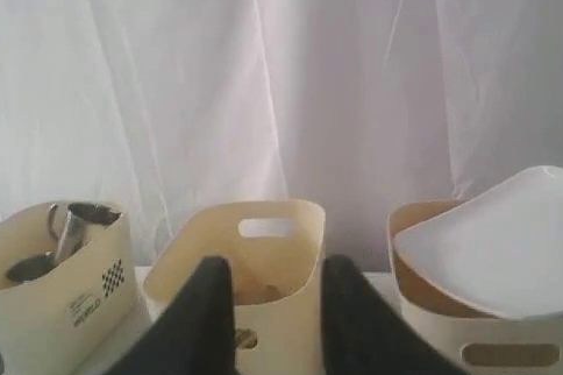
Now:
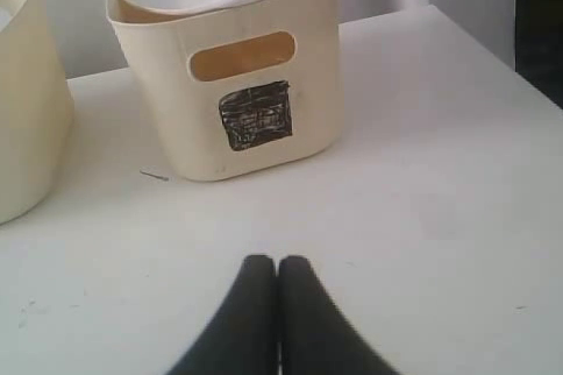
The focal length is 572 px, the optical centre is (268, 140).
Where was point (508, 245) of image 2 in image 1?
out of view
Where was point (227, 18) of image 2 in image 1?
[504, 325]
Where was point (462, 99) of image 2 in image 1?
out of view
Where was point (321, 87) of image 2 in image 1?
out of view
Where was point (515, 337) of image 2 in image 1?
out of view
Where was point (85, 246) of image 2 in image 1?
out of view
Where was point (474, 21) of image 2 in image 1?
out of view
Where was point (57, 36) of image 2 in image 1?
hidden
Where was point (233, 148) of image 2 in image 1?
out of view
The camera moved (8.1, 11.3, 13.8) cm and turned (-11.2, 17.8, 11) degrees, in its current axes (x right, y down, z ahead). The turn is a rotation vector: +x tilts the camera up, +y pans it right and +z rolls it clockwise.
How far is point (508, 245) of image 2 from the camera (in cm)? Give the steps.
In image 1: out of view, so can't triangulate
Depth ≈ 37.1 cm
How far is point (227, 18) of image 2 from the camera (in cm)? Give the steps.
In image 1: (504, 325)
Lens distortion: small
With the camera's turn undone = (504, 325) rotated by (11.2, -17.8, -11) degrees = (327, 171)
Shift in y = 171 - 18 = 153 px
Pixels from centre = 171 - 140 = 31 px
Depth = (focal length × move down - pixels from centre × move ahead) / shift = (572 × 11.3 - 31 × 13.8) / 153 = (6463.6 - 427.8) / 153 = 6035.8 / 153 = 39.4 cm
